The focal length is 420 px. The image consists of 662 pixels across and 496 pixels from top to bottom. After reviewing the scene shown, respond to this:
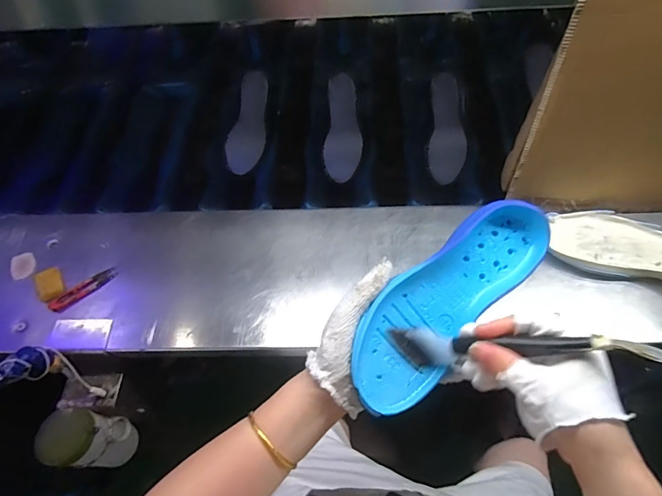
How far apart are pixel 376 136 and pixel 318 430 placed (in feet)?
2.068

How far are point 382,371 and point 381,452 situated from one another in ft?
2.315

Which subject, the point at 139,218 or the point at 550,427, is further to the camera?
the point at 139,218

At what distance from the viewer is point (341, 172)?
80.9 cm

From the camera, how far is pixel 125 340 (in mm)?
639

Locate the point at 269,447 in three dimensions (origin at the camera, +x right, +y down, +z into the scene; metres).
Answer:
(-0.051, 0.166, 0.353)

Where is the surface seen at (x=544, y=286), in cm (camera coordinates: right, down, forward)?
(31.4, 5.6, 60.9)

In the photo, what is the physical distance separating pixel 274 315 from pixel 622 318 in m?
0.494

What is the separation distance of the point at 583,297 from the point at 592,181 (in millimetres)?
173

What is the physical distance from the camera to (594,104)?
19.51 inches

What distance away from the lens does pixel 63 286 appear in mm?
674

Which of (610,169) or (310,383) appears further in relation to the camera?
(610,169)

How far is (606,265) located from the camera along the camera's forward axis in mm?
594

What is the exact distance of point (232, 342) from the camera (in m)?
0.611

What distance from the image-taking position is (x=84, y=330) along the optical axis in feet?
2.098

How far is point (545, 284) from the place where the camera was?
2.005 ft

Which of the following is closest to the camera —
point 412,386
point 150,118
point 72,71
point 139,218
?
point 412,386

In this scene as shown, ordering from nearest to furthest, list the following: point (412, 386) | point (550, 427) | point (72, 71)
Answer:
point (550, 427) < point (412, 386) < point (72, 71)

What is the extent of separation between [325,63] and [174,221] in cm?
50.5

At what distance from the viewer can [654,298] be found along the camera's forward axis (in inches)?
23.06

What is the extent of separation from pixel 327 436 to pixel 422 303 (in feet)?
1.221

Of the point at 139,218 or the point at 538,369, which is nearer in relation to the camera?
the point at 538,369

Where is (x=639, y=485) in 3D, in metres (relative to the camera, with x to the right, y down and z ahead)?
(0.197, 0.152, 0.262)
